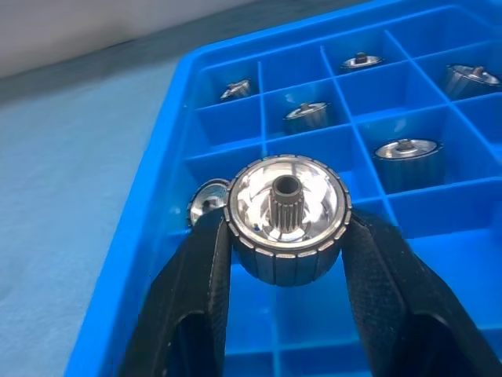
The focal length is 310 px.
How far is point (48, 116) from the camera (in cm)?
38.4
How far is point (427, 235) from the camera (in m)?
0.157
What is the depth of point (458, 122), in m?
0.161
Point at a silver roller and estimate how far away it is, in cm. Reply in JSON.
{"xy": [288, 210], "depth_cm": 8.7}
